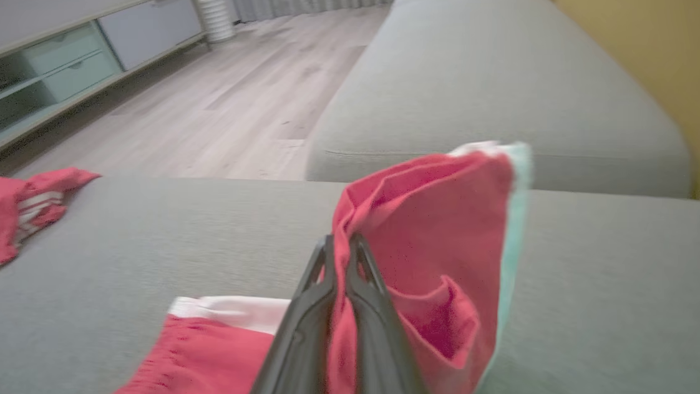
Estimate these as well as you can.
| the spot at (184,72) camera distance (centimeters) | 234.1 |
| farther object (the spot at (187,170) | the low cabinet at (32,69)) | low cabinet at (32,69) |
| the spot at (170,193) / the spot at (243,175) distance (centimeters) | 73.1 |
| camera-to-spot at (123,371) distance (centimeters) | 20.2 |
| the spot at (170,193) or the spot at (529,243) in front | spot at (529,243) |
